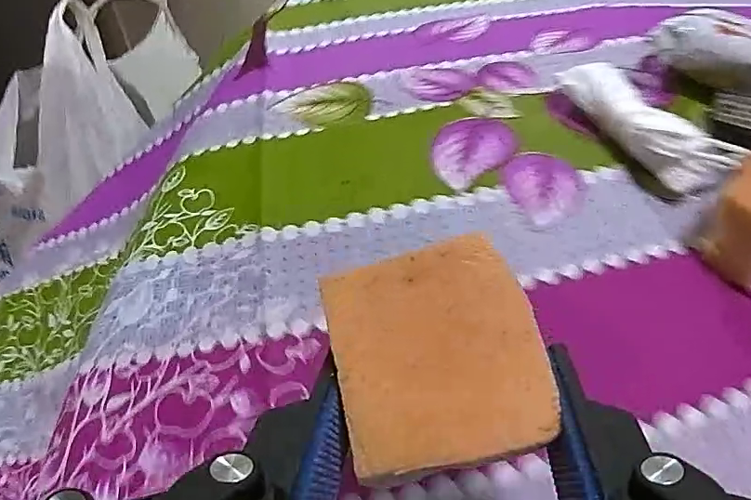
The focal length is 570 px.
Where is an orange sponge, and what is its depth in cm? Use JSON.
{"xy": [434, 357], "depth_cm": 10.3}
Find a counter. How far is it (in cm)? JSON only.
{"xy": [728, 350], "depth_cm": 17.7}
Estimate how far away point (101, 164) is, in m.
0.443
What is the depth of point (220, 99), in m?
0.299
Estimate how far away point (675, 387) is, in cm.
17.0
